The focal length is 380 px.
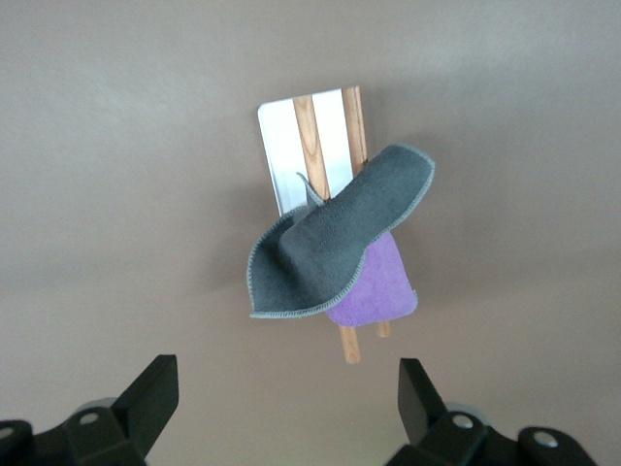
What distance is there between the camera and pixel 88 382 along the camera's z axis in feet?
1.531

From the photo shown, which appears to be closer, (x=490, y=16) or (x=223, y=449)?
(x=490, y=16)

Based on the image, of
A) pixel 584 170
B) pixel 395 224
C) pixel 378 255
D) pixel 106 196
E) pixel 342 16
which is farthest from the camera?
pixel 584 170

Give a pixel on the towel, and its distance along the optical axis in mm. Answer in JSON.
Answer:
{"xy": [335, 238], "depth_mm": 300}

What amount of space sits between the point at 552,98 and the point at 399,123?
7.27 inches

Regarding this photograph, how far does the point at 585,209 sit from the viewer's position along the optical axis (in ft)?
1.586

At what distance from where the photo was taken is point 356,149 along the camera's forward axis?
0.321m

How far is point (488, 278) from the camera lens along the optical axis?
19.59 inches

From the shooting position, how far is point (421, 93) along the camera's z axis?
1.346 feet

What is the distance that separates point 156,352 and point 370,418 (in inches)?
12.38

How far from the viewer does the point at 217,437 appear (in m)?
0.521

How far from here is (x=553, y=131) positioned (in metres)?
0.444

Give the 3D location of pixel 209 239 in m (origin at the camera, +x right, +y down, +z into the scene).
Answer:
(-0.119, 0.002, 0.430)

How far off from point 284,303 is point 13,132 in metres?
0.318

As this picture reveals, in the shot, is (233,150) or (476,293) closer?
(233,150)

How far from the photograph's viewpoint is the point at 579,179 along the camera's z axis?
469 mm

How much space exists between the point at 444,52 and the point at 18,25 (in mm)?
413

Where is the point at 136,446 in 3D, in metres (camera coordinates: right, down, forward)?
(-0.056, 0.066, 0.119)
